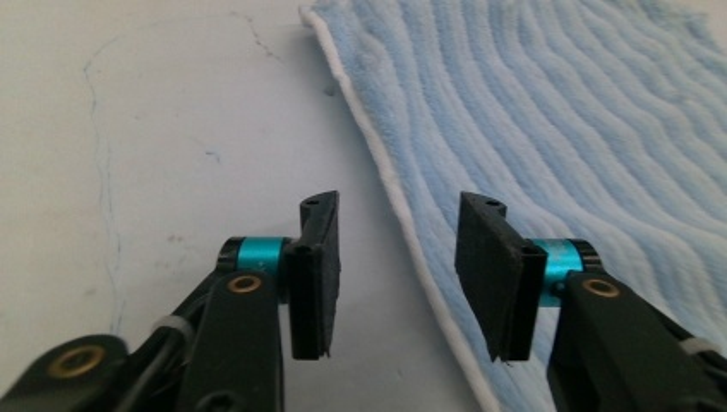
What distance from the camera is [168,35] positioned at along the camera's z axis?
17.0cm

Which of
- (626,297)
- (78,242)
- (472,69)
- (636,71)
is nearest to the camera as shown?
(626,297)

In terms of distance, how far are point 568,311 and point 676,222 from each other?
0.430ft

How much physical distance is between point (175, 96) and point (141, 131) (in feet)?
0.070

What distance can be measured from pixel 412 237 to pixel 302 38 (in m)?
0.116

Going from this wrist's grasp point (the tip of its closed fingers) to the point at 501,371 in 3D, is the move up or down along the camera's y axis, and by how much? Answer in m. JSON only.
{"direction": "down", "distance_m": 0.043}

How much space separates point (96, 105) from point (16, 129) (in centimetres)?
2.6

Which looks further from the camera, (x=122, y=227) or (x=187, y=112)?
(x=187, y=112)

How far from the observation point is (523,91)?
18.8 cm

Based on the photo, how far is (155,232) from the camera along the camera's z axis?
0.121 m

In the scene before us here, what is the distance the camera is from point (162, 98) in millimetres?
150

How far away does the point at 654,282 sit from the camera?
5.51 inches

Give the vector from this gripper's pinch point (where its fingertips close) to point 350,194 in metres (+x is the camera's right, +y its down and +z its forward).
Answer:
(-0.015, -0.012, 0.026)

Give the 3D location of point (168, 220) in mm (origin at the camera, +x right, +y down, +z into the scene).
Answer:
(-65, 5, 123)

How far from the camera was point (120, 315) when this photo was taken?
10.6 centimetres

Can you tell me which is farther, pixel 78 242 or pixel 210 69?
pixel 210 69

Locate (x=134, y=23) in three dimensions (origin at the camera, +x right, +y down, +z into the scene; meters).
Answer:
(-0.106, -0.085, 0.171)

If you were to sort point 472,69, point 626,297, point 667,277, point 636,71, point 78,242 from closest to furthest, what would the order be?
1. point 626,297
2. point 78,242
3. point 667,277
4. point 472,69
5. point 636,71

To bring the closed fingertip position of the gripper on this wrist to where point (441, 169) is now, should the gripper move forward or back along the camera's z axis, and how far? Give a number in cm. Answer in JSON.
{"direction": "forward", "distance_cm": 4.0}

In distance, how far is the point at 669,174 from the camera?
17.2cm

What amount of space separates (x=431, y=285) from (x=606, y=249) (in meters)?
0.075

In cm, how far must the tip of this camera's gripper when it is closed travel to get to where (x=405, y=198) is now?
3.2

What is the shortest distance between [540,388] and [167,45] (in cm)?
19.7

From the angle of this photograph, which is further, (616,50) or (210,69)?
(616,50)

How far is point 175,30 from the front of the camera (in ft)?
0.567

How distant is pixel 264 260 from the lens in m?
0.078

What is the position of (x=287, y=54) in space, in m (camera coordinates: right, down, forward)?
(-0.036, -0.072, 0.176)
